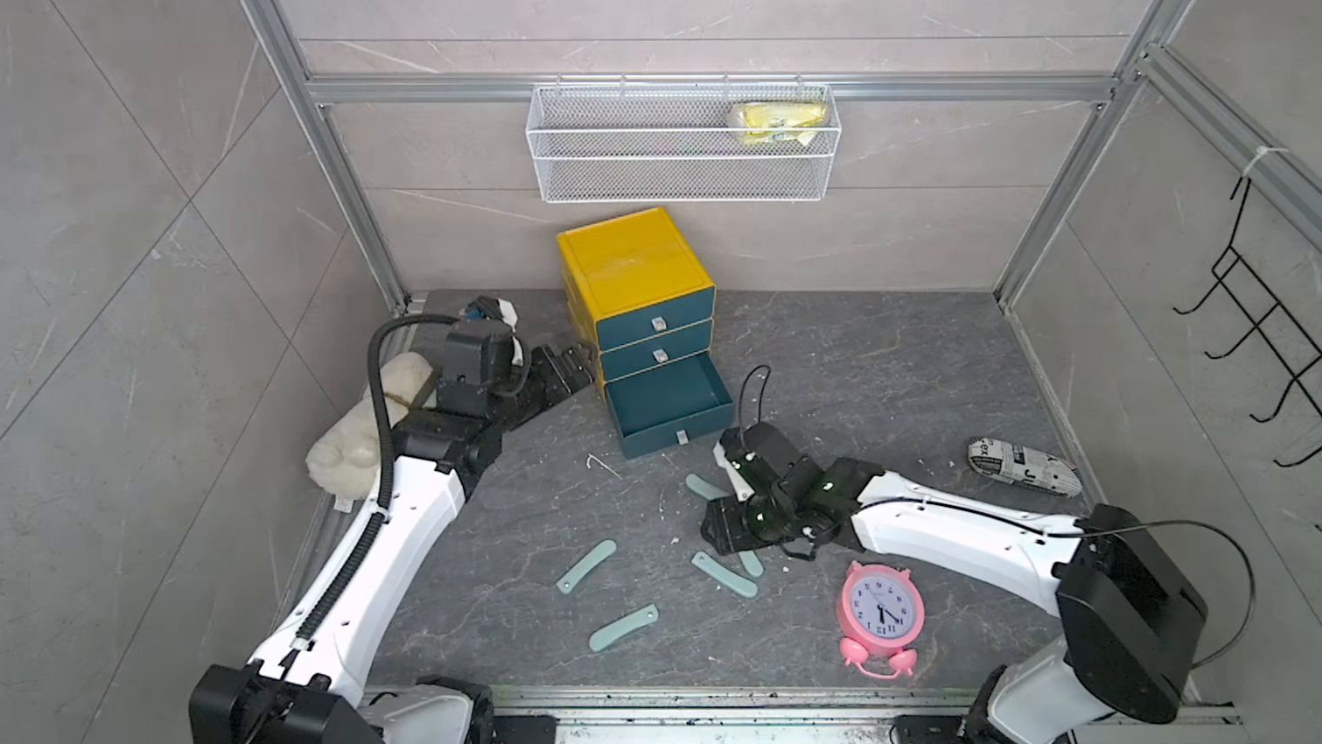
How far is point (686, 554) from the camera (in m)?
0.908
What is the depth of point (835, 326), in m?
1.186
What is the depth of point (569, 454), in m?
1.012
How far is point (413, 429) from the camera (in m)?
0.555
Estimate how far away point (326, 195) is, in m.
1.048
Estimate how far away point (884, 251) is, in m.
1.210
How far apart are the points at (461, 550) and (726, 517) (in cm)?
40.7
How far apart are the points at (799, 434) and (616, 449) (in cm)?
29.7
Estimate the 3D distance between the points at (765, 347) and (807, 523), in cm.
56.4
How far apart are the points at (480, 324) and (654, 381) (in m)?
0.446
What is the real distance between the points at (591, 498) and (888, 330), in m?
0.626
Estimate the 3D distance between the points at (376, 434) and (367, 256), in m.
0.404
